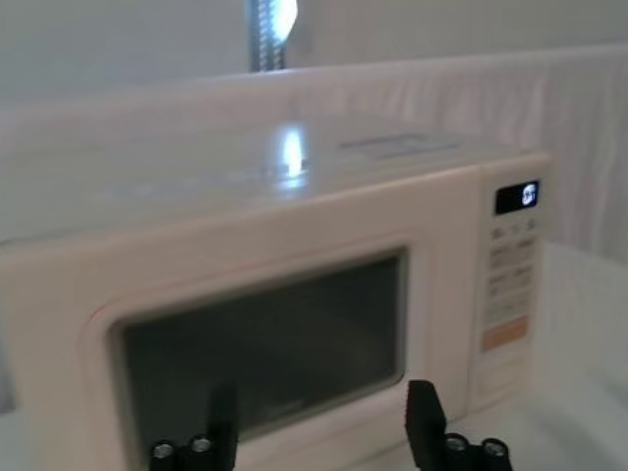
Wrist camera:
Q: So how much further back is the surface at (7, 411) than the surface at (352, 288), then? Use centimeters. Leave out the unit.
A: 20.3
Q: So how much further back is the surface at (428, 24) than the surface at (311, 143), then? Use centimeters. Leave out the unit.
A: 57.2
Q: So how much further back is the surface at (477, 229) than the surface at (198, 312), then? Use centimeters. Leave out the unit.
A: 10.2
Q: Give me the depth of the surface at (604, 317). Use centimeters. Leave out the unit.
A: 70.8
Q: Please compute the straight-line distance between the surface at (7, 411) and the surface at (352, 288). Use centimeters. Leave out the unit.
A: 45.2
